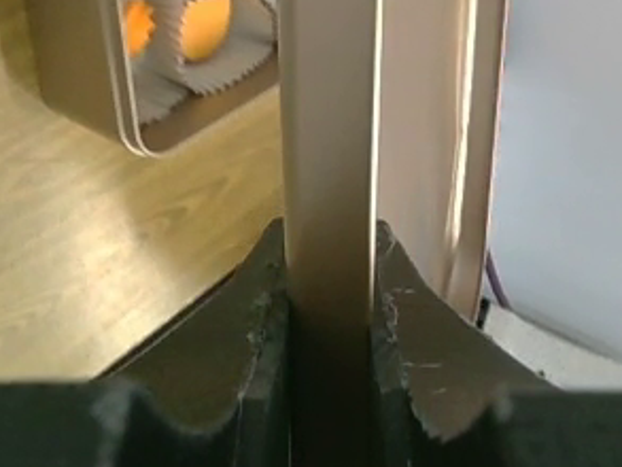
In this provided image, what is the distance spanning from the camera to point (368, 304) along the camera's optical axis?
0.332 ft

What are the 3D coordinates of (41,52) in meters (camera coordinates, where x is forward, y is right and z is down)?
(0.353, -0.116, -0.078)

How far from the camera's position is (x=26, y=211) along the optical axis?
0.394 meters

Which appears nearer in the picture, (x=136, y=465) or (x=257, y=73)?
(x=136, y=465)

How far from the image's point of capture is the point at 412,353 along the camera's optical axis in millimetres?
85

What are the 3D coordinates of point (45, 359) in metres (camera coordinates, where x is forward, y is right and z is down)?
(0.450, -0.139, 0.065)

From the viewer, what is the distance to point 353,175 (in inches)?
3.83

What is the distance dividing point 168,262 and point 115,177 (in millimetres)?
84

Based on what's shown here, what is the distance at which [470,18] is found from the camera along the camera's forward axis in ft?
0.831

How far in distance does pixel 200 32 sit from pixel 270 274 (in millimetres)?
318

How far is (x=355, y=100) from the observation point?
3.68 inches

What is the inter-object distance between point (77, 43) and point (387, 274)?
0.260 meters

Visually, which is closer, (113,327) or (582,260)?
(113,327)

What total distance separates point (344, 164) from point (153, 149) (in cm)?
28.3

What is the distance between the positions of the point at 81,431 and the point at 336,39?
0.210ft

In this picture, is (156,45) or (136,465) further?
(156,45)

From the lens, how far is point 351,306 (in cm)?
10.4

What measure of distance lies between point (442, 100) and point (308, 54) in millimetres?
160

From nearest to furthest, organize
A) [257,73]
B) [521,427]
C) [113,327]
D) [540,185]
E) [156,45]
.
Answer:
[521,427]
[156,45]
[257,73]
[113,327]
[540,185]

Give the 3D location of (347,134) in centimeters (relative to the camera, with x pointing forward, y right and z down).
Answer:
(9.5, 0.4, -1.2)

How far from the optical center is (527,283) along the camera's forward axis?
0.942m

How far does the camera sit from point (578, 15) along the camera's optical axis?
0.725m

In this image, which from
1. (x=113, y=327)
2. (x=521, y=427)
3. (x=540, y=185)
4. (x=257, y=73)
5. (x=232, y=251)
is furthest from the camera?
(x=540, y=185)
